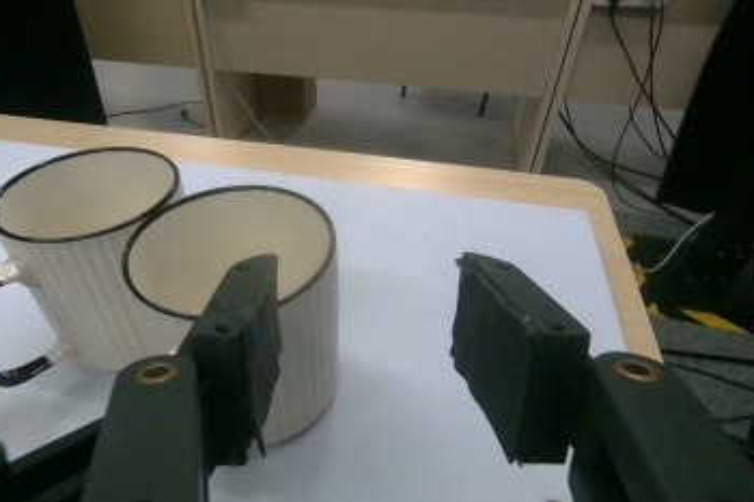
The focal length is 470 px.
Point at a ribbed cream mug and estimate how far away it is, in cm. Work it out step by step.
Pixel: (72, 205)
Edge pixels: (44, 163), (72, 357)
Size in the image = √((72 - 44)² + (357 - 163)²) = 196 px
Real size ≈ 10.3 cm
Distance from the camera = focal length · real size / size in the image = 470 · 10.3 / 196 = 24.7 cm
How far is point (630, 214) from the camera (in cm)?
154.6
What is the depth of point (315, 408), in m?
0.220
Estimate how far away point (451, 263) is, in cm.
32.8
